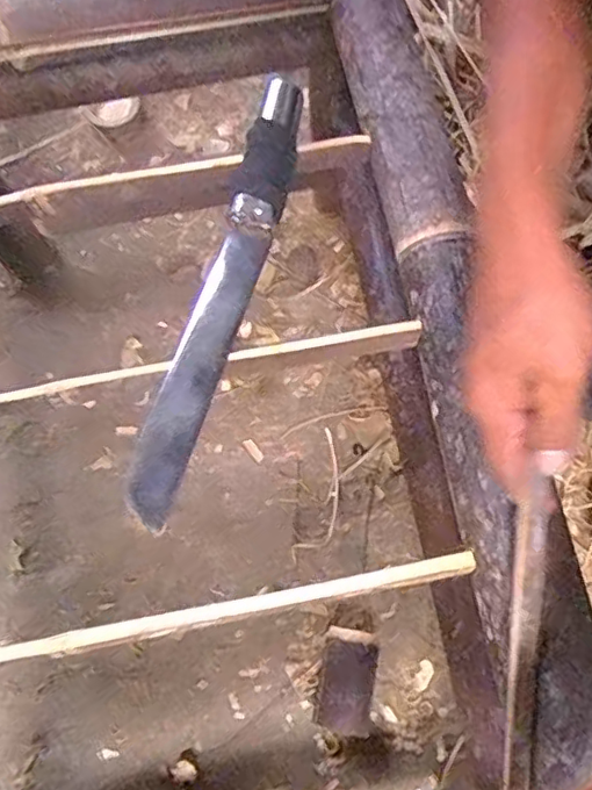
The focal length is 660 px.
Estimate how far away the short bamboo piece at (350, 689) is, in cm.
71.4
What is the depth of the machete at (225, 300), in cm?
45.5
